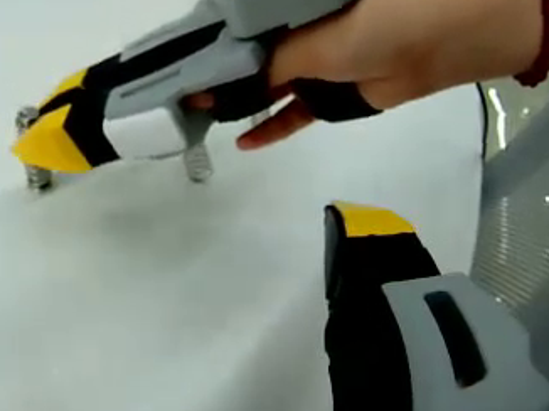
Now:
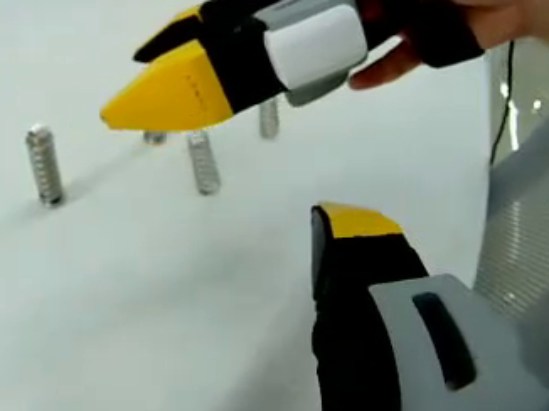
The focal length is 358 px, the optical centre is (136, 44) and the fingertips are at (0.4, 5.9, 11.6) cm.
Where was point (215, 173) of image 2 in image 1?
[207, 162]
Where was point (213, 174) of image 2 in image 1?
[204, 162]
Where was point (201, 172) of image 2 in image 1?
[192, 160]
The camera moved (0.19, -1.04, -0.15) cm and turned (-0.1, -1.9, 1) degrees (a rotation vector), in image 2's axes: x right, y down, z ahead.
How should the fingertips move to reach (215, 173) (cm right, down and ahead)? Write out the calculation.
In image 1: (207, 162)
Lens distortion: too large to triangulate
Depth ≈ 22.4 cm
Right of the camera ≈ 5.3 cm
Down from the camera ≈ 8.7 cm
From the fingertips = (right, down, depth) − fingertips = (5.3, 8.7, 22.4) − (0.4, 5.9, 11.6) = (4.9, 2.8, 10.8) cm
Between the fingers? no
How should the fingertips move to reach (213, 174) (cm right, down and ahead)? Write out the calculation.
In image 1: (204, 162)
Lens distortion: too large to triangulate
Depth ≈ 22.3 cm
Right of the camera ≈ 5.1 cm
Down from the camera ≈ 8.6 cm
From the fingertips = (right, down, depth) − fingertips = (5.1, 8.6, 22.3) − (0.4, 5.9, 11.6) = (4.7, 2.7, 10.7) cm
Between the fingers? no
